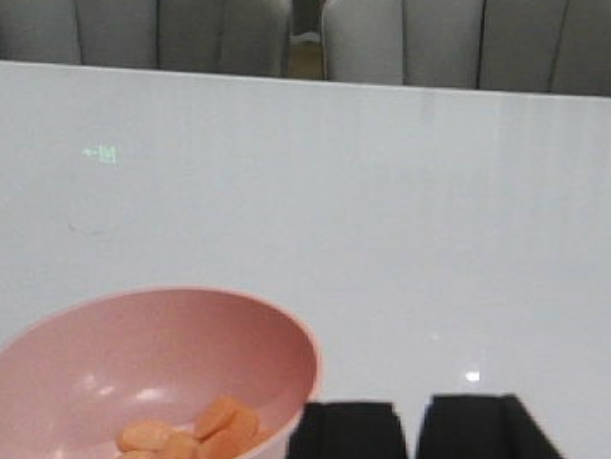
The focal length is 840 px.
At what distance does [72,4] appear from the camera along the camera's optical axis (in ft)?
4.624

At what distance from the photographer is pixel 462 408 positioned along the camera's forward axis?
0.113 metres

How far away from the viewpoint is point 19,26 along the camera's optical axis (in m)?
1.370

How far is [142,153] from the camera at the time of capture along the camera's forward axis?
28.55 inches

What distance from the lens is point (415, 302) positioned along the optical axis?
1.643 ft

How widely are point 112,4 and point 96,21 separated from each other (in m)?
0.038

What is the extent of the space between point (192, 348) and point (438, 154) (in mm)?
381

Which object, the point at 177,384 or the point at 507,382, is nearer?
the point at 177,384

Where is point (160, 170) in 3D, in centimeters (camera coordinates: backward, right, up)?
(-69.4, -11.6, 4.7)

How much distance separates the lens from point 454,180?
672 millimetres

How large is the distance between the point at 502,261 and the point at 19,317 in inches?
11.60

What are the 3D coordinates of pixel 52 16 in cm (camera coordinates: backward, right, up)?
(-139.5, -39.8, 33.8)

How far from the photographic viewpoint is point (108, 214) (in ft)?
2.025

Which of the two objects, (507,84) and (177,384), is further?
(507,84)

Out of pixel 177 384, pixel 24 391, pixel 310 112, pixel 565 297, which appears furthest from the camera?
pixel 310 112

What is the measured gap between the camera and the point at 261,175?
68.1 cm

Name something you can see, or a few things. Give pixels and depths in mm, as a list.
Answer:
- pink bowl (139, 415): 393 mm
- ham (183, 441): 373 mm

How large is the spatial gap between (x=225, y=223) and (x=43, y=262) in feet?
0.397
